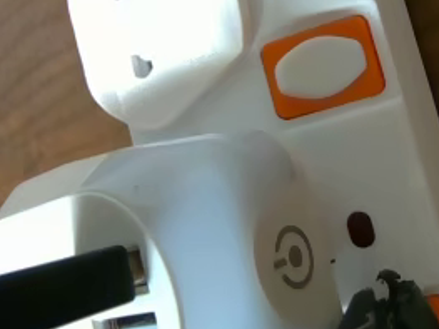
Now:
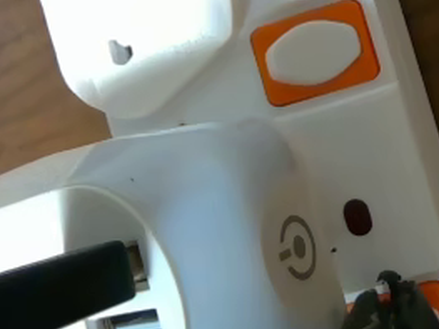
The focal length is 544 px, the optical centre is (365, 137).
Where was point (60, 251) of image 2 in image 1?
[71, 253]
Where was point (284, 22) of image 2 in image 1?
[293, 38]
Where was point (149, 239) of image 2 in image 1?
[149, 245]
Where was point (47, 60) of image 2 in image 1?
[79, 74]
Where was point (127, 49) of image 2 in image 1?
[148, 63]
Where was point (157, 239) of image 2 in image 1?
[156, 245]
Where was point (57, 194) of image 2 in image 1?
[70, 200]
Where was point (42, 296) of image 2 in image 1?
[44, 295]
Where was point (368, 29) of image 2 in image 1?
[373, 44]
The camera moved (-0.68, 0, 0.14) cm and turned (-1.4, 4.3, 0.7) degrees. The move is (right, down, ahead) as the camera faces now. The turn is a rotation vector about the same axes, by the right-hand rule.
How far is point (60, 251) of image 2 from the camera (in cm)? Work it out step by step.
Same point in image 1: (71, 253)
Lens distortion: small
Without the rotation = (71, 253) rotated by (1.4, -4.3, -0.7) degrees = (19, 248)
Parallax in x = 19 - 60 = -41 px
Pixels from centre = 19 - 365 = -346 px
Depth = (focal length * move right - pixels from centre * move ahead) / parallax = (544 * (-0.68) - (-346) * 0.14) / (-41) = (-369.92 - (-48.44)) / (-41) = -321.48 / (-41) = 7.8 cm
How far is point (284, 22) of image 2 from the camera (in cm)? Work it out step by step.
Same point in image 1: (293, 38)
Lens distortion: small
Without the rotation = (293, 38) rotated by (1.4, -4.3, -0.7) degrees = (249, 24)
Parallax in x = 249 - 284 = -35 px
Pixels from centre = 249 - 365 = -116 px
Depth = (focal length * move right - pixels from centre * move ahead) / parallax = (544 * (-0.68) - (-116) * 0.14) / (-35) = (-369.92 - (-16.24)) / (-35) = -353.68 / (-35) = 10.1 cm
